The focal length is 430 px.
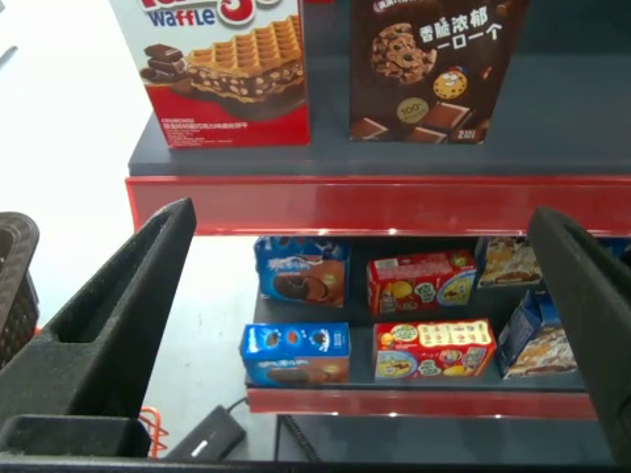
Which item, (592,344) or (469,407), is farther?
(469,407)

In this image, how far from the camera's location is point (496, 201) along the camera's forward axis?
27.6cm

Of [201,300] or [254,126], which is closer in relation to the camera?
[254,126]

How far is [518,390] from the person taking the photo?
574 mm

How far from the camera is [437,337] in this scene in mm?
558

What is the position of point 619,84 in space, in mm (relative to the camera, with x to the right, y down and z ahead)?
(239, -119, 327)

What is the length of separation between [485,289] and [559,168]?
1.462ft

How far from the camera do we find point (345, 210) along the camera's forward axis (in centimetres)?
29.1

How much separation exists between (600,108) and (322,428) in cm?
82.5

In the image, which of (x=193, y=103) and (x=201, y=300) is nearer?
(x=193, y=103)

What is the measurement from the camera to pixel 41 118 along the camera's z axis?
2.127 metres

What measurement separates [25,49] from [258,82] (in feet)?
9.500

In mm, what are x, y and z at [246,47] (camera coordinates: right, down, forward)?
(-40, -109, 249)

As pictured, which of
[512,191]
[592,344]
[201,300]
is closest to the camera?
[592,344]

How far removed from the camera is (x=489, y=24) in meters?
0.227

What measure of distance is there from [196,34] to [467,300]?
0.560m

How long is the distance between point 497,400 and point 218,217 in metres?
0.493

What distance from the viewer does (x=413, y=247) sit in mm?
653

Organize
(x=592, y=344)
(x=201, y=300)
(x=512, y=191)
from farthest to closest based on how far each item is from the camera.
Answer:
(x=201, y=300) → (x=512, y=191) → (x=592, y=344)

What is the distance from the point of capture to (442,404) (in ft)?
1.968

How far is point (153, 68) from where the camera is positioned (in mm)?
264

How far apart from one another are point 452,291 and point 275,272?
27.3cm

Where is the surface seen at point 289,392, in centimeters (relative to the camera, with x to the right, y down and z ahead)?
(-3.6, 22.2, 60.5)
